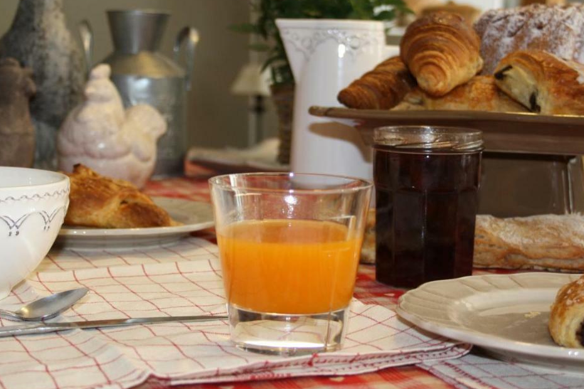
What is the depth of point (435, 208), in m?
0.848
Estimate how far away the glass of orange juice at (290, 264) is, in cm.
63.5
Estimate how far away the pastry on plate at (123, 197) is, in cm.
103.5
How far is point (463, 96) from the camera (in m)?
1.109
